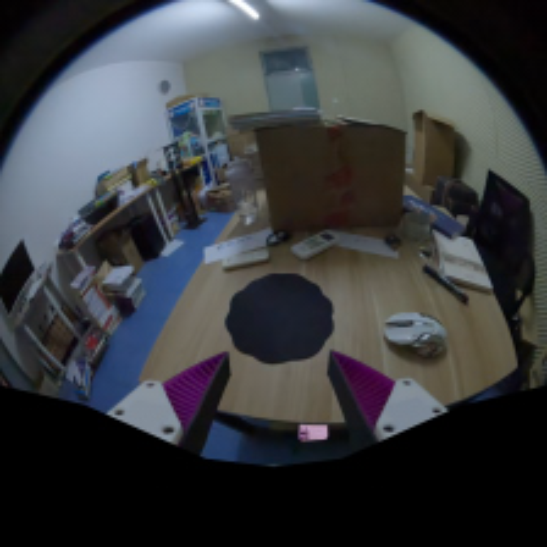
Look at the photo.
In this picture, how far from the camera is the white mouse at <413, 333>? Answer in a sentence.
Looking through the camera, the white mouse at <413, 333> is about 276 millimetres away.
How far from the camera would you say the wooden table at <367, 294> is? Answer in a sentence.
Seen from the camera, the wooden table at <367, 294> lies at a depth of 402 millimetres.
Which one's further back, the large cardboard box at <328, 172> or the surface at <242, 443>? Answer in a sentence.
Of the large cardboard box at <328, 172> and the surface at <242, 443>, the more distant from the viewpoint is the surface at <242, 443>.
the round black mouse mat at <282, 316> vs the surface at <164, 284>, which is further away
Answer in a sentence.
As for the round black mouse mat at <282, 316> and the surface at <164, 284>, the farther away is the surface at <164, 284>.
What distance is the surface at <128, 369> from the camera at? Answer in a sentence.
The z-distance from the camera to the surface at <128, 369> is 1043 millimetres.
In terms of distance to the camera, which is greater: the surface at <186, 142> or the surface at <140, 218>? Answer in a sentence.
Between the surface at <186, 142> and the surface at <140, 218>, the object deeper in the scene is the surface at <186, 142>.
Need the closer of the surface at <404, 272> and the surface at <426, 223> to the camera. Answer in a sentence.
Comparing the surface at <404, 272> with the surface at <426, 223>, the nearer to the camera is the surface at <404, 272>.
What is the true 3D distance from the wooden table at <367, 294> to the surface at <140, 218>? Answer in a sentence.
Taking depth into account, the wooden table at <367, 294> and the surface at <140, 218> are 2378 millimetres apart.
